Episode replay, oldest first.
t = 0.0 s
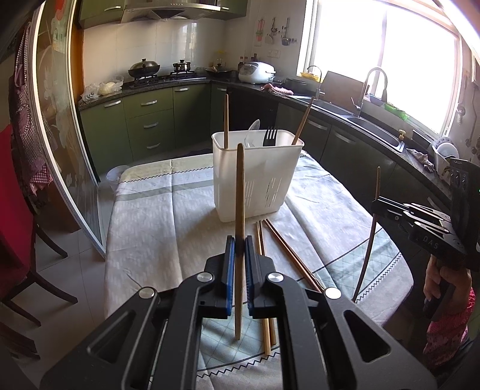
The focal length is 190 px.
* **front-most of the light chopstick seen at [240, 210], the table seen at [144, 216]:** the light chopstick
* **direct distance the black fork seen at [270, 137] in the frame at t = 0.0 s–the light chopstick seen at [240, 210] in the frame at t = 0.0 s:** 0.237 m
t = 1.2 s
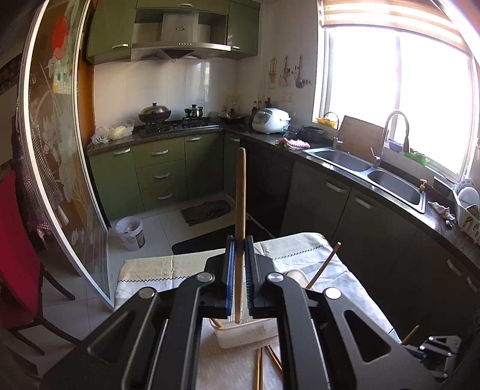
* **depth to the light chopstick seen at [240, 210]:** 0.119 m
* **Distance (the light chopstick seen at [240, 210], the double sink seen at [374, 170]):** 1.176 m
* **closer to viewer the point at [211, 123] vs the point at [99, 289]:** the point at [99, 289]
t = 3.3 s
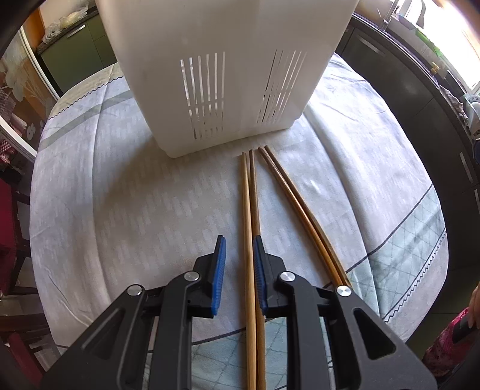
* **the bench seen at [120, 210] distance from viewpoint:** 0.140 m
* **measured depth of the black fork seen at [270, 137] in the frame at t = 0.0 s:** 0.321 m
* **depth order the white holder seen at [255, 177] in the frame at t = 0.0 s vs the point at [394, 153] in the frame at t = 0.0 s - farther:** the point at [394, 153] in the frame at t = 0.0 s
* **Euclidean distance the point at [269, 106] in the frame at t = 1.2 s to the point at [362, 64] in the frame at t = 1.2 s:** 1.067 m
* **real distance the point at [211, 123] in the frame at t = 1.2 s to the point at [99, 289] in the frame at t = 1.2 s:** 1.727 m
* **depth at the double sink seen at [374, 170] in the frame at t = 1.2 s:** 0.916 m
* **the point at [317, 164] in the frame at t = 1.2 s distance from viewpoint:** 0.934 m
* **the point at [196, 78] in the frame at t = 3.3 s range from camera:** 0.085 m
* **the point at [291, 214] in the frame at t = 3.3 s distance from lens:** 0.151 m
